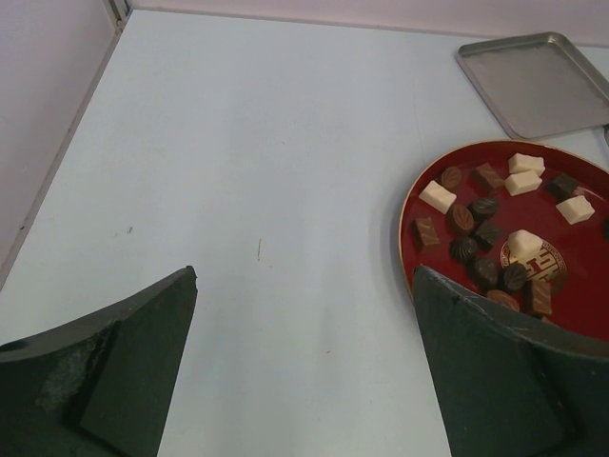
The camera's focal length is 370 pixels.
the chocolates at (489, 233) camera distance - 15.4 in
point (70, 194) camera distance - 16.2 in
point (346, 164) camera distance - 17.6 in
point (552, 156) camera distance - 17.3 in
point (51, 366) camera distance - 2.6 in
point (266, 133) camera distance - 18.3 in
